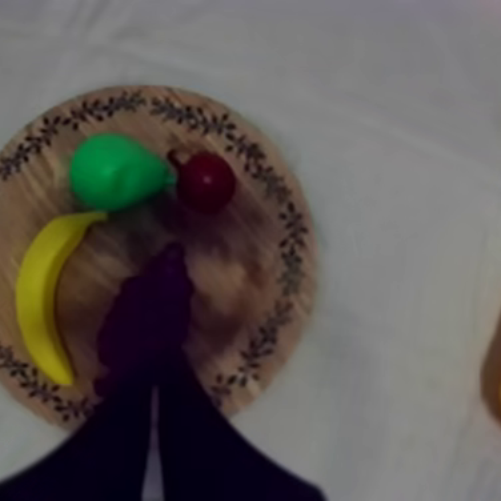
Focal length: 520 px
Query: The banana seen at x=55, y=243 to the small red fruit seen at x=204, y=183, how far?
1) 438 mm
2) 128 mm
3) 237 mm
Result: 2
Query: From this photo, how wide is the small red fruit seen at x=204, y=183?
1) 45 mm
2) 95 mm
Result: 1
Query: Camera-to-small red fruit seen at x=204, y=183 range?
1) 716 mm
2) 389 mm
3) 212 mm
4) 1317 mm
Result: 2
